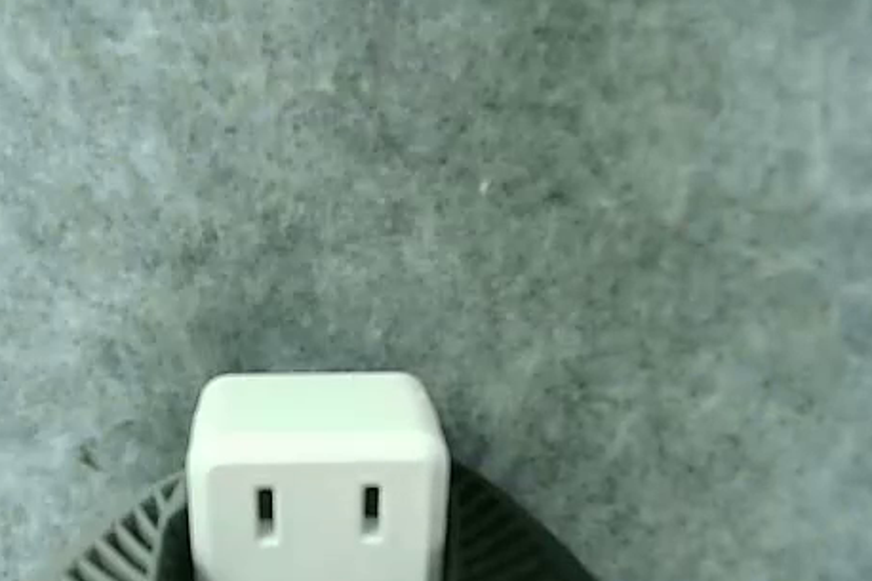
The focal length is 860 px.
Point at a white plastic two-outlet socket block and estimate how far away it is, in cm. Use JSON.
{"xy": [317, 469], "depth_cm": 9.6}
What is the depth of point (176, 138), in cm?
11.5
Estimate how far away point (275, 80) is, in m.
0.115
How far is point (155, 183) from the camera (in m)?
0.115
